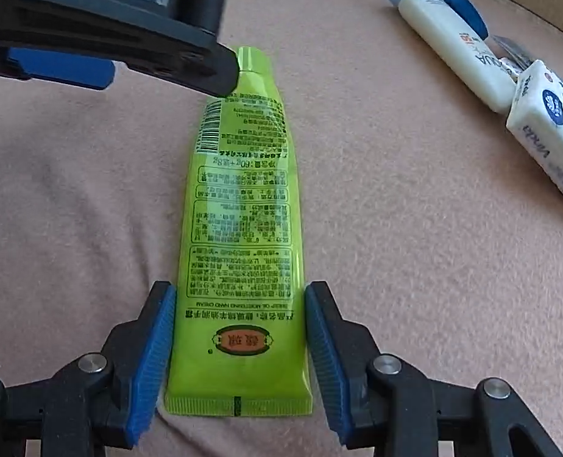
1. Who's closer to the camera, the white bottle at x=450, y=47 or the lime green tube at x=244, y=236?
the lime green tube
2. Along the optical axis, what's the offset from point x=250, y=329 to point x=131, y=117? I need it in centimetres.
approx. 5.9 centimetres
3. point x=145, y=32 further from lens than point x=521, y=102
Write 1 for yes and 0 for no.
0
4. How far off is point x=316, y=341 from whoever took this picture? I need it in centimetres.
approx. 10.1 centimetres
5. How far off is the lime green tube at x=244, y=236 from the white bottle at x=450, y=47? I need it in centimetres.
approx. 16.6 centimetres
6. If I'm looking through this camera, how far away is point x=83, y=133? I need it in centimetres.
approx. 16.2 centimetres
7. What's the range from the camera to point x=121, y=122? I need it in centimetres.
approx. 16.7 centimetres
